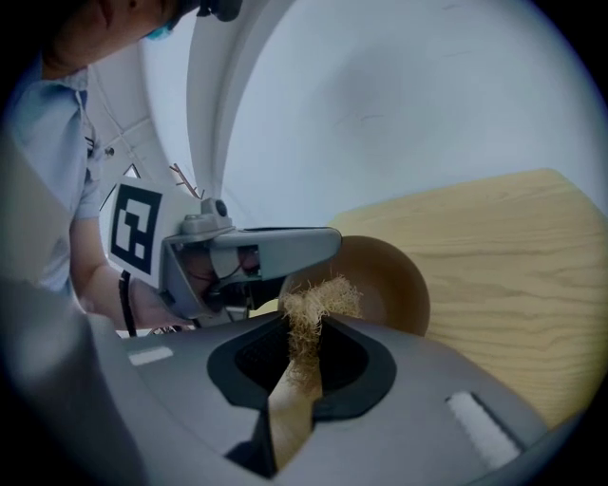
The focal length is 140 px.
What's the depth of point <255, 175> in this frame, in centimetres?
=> 64.8 centimetres
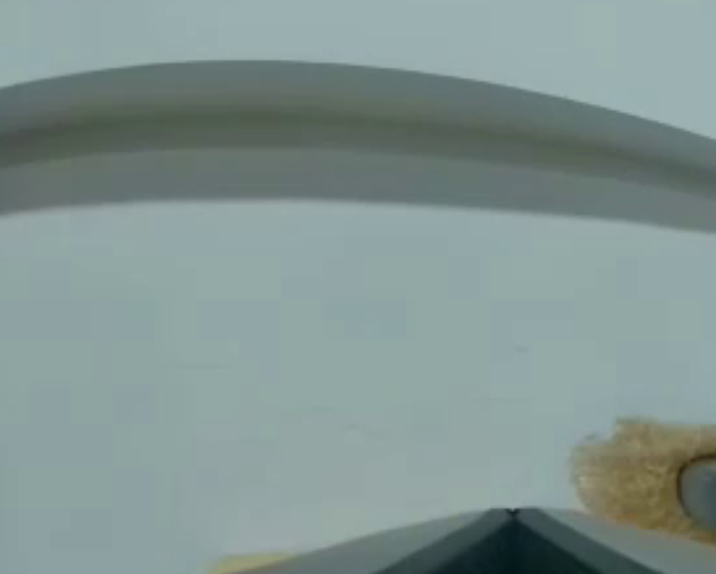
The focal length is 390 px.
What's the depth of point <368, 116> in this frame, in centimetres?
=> 68.2 centimetres
